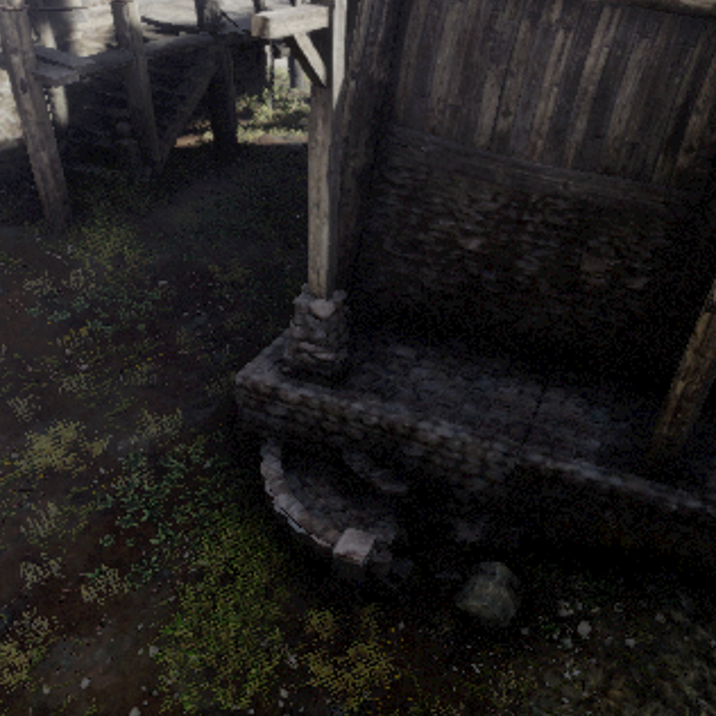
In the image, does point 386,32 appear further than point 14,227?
No

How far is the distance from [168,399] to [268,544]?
336 cm

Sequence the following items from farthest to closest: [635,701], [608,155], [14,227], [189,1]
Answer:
1. [189,1]
2. [14,227]
3. [608,155]
4. [635,701]

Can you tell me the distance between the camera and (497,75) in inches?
365

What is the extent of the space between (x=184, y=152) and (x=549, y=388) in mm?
10341

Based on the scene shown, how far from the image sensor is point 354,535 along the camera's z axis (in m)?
8.86

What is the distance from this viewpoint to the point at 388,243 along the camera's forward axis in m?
11.1

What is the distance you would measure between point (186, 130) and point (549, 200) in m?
11.5

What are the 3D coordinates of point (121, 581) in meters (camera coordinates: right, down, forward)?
(-2.81, 2.73, 9.30)

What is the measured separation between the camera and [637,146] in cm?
909

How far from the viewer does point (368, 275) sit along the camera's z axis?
11500 mm

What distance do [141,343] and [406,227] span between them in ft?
15.7

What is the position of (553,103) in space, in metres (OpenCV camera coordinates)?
(2.58, -3.31, 9.21)

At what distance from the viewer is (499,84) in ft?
30.6

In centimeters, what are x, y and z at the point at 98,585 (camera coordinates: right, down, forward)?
(-305, 276, 926)

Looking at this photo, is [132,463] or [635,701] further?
[132,463]

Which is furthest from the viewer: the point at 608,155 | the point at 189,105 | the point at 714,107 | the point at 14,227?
the point at 189,105

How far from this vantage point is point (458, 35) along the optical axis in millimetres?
9319

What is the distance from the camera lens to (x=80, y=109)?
51.3ft

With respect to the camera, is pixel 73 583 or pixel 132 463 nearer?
pixel 73 583

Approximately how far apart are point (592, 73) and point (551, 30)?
727mm

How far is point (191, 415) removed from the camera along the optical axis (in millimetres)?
11307

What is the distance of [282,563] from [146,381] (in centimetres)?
400
